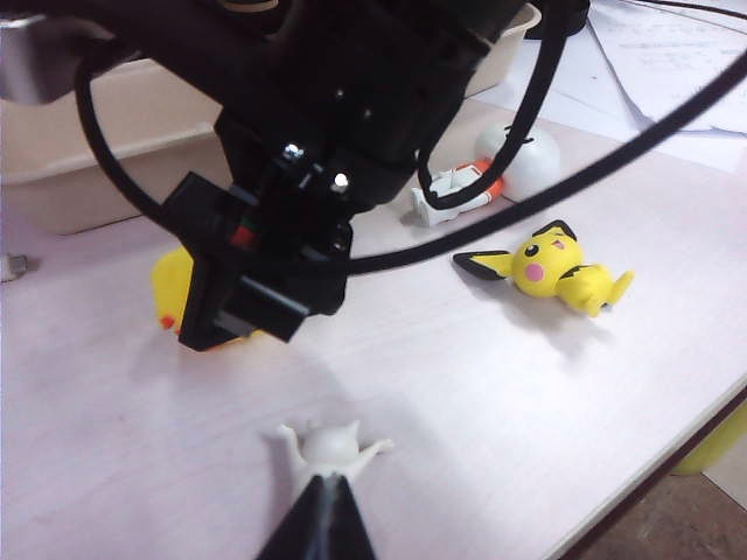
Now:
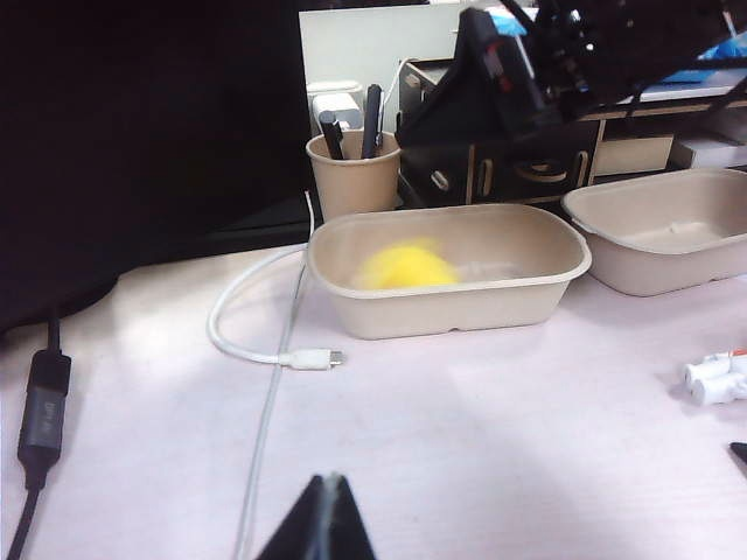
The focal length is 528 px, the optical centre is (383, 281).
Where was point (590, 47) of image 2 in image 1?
moved
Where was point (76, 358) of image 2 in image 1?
out of view
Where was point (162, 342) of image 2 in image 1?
out of view
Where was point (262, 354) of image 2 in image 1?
out of view
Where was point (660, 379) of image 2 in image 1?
[393, 210]
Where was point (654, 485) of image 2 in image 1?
[380, 313]
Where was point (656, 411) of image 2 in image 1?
[387, 241]
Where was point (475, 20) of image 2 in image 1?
moved
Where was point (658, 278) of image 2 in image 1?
hidden
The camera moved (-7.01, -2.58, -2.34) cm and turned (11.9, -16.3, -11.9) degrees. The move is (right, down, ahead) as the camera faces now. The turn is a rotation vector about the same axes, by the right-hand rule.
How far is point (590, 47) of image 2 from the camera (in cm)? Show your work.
Same point in image 1: it moved, so can't triangulate
Estimated depth ≈ 23.7 cm
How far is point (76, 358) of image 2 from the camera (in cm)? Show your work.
Same point in image 1: out of view, so can't triangulate
Estimated depth ≈ 34.0 cm
